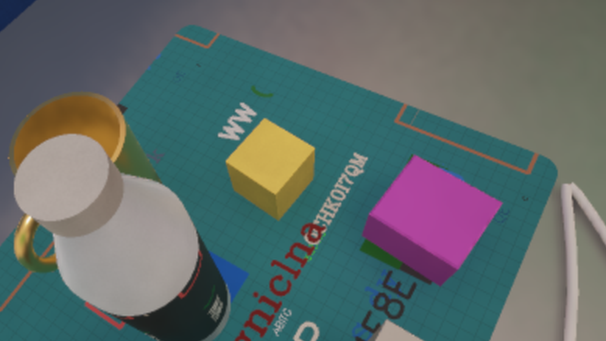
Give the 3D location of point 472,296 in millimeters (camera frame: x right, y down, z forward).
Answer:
(100, 77, 285)

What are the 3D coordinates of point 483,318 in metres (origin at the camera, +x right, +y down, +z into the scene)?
(0.104, 0.088, 0.279)

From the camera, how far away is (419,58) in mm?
377

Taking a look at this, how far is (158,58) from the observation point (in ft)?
1.249

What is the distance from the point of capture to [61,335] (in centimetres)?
26.5

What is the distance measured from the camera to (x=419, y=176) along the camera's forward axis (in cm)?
28.3

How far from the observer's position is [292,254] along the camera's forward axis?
296 mm

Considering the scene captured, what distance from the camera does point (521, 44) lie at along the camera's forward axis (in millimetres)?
383

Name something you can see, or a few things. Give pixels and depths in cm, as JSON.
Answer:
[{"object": "block", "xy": [271, 168], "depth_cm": 28.1}, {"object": "bottle", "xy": [123, 242], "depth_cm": 14.5}]

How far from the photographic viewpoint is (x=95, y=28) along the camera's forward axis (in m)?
0.399

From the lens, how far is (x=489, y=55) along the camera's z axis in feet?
1.240
